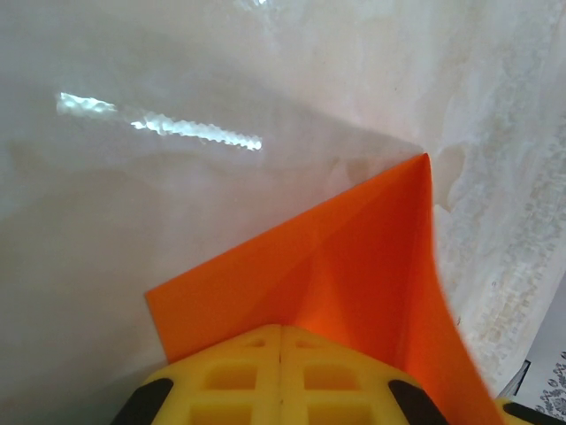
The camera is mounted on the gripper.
Estimate the camera's range to the spot at pixel (538, 88). (in cm)
=> 17.1
Is the spot at pixel (321, 146) out past 10 cm from the camera?
=> No.
The spot at pixel (556, 158) — depth? (in cm)
=> 24.9
what is distance of the spot at pixel (100, 398) to the camera
(in cm)
=> 6.5
How far into the scene is the spot at pixel (35, 340), counting from the camera? (in cm)
=> 5.4
Range to the spot at pixel (332, 217)? (in cm)
=> 9.2
What's the z-distance of the spot at pixel (121, 204) from the camera? (in cm)
=> 5.6
What is the distance between the spot at pixel (556, 158) and the spot at pixel (332, 217), measured point to point? (in cm)
=> 24.9
